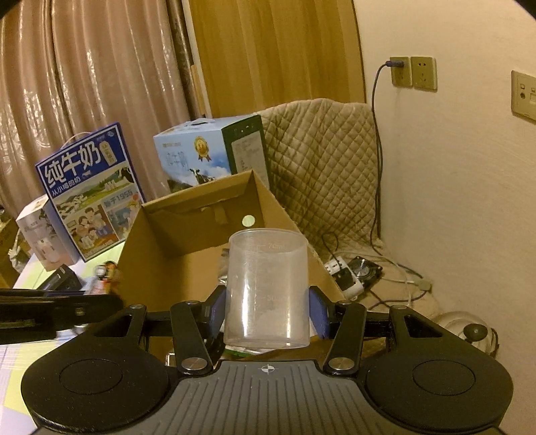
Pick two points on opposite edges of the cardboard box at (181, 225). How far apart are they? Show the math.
Physical size ≈ 16.6 cm
Edges: (161, 198), (217, 274)
Apparent size = √((217 - 161)² + (274 - 198)²) = 94 px
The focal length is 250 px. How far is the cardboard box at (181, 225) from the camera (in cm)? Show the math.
Distance from the camera = focal length · physical size / apparent size = 250 · 16.6 / 94 = 44.1 cm
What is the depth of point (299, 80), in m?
0.64
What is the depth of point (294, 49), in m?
0.59
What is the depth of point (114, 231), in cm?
54.5
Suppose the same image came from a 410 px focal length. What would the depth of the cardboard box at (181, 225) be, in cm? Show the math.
Distance from the camera = focal length · physical size / apparent size = 410 · 16.6 / 94 = 72.4 cm
